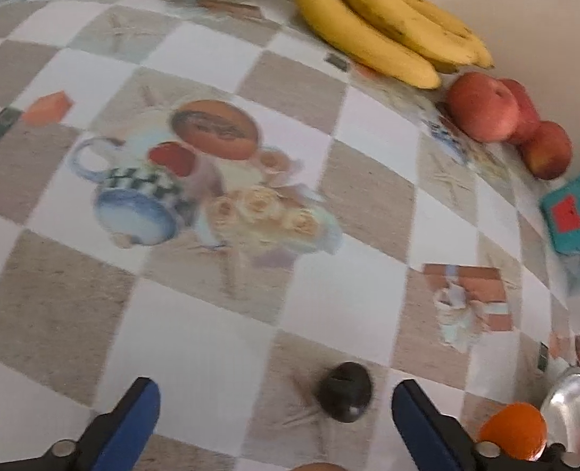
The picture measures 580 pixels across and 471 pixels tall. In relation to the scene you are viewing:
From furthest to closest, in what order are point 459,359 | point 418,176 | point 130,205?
point 418,176 → point 459,359 → point 130,205

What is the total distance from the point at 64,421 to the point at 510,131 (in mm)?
390

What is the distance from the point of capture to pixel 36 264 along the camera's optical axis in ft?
0.38

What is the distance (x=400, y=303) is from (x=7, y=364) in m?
0.20

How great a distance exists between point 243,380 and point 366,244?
0.324ft

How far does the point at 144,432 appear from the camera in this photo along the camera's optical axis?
0.08m

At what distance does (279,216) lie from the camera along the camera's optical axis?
0.544 feet

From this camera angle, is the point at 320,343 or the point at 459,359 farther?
the point at 459,359

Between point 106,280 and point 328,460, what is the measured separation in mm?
132

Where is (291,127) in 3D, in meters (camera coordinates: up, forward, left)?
(0.066, 0.192, -0.001)

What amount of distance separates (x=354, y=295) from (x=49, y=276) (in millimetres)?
149

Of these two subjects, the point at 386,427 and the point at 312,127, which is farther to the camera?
the point at 312,127

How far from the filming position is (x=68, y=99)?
0.15 m

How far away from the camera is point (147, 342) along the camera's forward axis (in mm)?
121

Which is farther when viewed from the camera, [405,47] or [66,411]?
[405,47]

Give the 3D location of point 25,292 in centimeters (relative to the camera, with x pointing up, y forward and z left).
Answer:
(-2.0, 10.8, 11.6)

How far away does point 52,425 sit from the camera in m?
0.09

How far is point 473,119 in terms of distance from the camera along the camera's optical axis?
257mm

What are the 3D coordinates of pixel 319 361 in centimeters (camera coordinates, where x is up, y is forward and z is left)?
(-5.8, 14.5, -1.4)

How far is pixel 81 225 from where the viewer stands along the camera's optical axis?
0.13 meters

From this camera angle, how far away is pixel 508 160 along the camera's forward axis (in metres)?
0.31

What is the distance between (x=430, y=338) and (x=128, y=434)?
0.16m

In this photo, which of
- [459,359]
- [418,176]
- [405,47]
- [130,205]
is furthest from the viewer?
[405,47]
